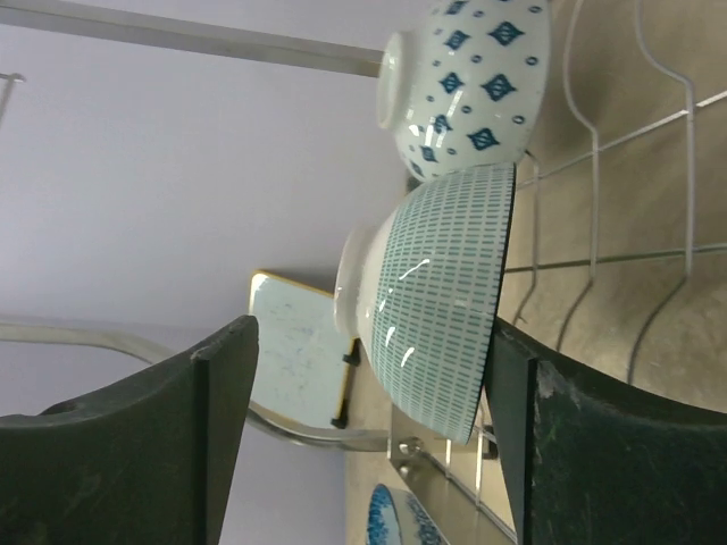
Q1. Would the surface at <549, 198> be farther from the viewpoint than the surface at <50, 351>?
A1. No.

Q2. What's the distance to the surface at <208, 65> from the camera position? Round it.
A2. 47 centimetres.

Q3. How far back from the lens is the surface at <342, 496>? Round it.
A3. 84 centimetres.

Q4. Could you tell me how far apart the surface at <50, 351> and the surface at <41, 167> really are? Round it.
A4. 46 centimetres.

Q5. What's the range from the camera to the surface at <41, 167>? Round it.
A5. 58 centimetres.

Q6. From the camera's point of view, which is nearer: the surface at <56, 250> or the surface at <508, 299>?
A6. The surface at <508, 299>.

